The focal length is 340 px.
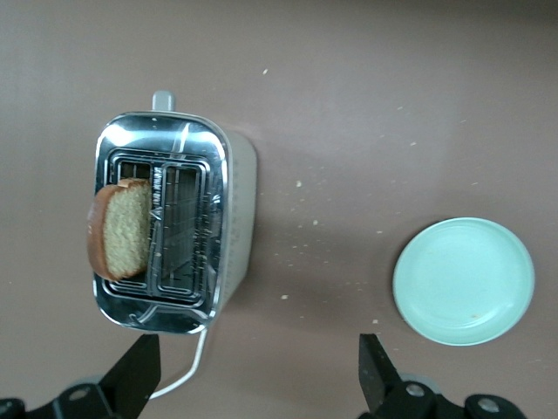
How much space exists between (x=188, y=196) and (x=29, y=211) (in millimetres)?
382

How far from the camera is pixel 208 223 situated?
0.363 meters

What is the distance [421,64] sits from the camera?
0.493 meters

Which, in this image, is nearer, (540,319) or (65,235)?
(540,319)

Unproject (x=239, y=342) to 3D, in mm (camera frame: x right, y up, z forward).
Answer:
(-72, -220, 573)

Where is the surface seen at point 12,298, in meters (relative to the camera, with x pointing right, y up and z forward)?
(-0.486, -0.153, 0.605)

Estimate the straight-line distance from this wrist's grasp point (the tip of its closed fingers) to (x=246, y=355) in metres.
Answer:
0.451

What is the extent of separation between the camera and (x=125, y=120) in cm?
35.8

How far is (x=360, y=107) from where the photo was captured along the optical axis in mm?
508

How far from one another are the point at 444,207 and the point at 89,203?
0.576 metres

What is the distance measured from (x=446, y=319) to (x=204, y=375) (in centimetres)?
41.5

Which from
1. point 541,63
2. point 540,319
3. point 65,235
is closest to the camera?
point 541,63

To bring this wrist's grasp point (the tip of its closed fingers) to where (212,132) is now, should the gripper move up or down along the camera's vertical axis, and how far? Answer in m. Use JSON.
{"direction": "up", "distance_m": 0.147}

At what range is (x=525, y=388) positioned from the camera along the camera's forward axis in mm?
534

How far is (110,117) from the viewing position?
21.50 inches

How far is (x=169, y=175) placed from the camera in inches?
14.46

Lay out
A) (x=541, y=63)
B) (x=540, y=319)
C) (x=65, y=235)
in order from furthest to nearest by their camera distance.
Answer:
(x=65, y=235) → (x=540, y=319) → (x=541, y=63)

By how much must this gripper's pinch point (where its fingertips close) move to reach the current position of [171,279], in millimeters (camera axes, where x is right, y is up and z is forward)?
(-116, -14, 221)

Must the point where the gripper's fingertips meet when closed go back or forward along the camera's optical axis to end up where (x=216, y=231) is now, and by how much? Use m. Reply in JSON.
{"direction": "forward", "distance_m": 0.201}

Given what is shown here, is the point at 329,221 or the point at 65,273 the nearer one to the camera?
the point at 329,221

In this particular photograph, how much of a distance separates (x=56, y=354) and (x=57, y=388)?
0.065 m

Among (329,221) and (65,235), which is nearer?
(329,221)

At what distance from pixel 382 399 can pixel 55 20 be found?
687mm

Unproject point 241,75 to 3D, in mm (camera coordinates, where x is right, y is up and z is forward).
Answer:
(-61, 212, 519)

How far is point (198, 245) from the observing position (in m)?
0.369

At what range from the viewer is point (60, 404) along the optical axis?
99mm

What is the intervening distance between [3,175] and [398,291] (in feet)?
2.255
